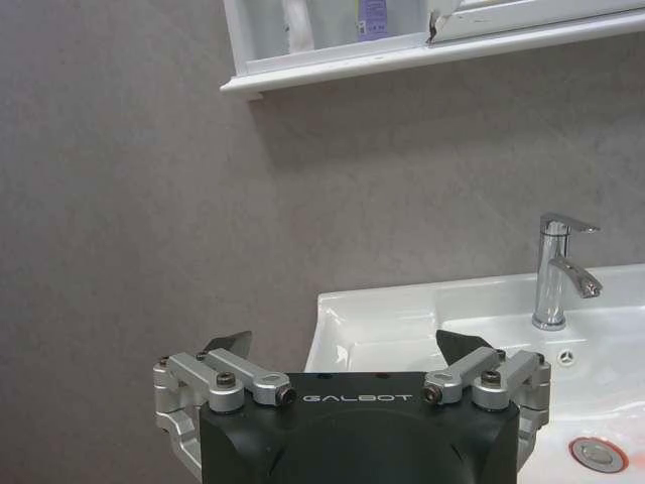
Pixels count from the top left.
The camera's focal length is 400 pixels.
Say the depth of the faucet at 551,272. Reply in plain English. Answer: The faucet at 551,272 has a depth from the camera of 62.2cm.
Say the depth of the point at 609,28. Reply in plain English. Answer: The point at 609,28 has a depth from the camera of 49.9cm.
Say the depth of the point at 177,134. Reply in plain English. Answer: The point at 177,134 has a depth from the camera of 70.9cm.
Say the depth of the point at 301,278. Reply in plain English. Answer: The point at 301,278 has a depth from the camera of 76.2cm.
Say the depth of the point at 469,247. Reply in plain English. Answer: The point at 469,247 has a depth from the camera of 71.1cm.
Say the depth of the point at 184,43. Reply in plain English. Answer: The point at 184,43 has a depth from the camera of 66.4cm.
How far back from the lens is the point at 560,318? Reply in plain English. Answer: Looking through the camera, the point at 560,318 is about 65.1cm away.
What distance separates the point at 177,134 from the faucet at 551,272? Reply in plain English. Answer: The direct distance between the point at 177,134 and the faucet at 551,272 works out to 67.3cm.
